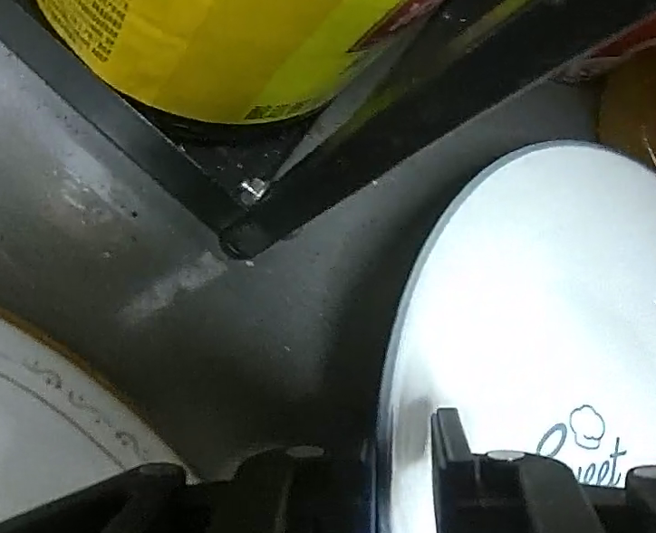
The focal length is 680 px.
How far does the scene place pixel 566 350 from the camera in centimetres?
20.2

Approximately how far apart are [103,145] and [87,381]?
0.224 ft

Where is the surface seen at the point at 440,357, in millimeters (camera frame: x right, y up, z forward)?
(30, -24, 175)

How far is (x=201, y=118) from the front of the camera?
5.68 inches

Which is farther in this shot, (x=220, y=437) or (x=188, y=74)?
(x=220, y=437)

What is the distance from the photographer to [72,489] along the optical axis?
0.128 m

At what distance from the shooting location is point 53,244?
0.504 feet

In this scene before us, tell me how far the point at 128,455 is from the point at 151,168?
0.228 feet

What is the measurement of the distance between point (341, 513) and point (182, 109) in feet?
0.289

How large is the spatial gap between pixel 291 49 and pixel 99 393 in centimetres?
7.3

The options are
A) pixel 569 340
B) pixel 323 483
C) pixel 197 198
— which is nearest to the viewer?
pixel 323 483

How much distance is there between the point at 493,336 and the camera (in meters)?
0.188

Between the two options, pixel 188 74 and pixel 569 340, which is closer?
pixel 188 74

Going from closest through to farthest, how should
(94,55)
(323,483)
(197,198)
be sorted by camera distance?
(323,483) → (94,55) → (197,198)

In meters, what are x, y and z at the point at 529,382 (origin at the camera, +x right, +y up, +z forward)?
(0.060, -0.035, 0.194)

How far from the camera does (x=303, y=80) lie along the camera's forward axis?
0.441 ft

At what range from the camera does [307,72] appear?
5.20 inches

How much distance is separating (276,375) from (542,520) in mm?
104

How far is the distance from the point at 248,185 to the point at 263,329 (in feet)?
0.136

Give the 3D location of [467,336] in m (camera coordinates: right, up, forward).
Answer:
(0.038, -0.019, 0.182)

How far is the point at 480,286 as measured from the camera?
18.5 cm

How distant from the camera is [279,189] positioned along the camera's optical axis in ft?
0.461
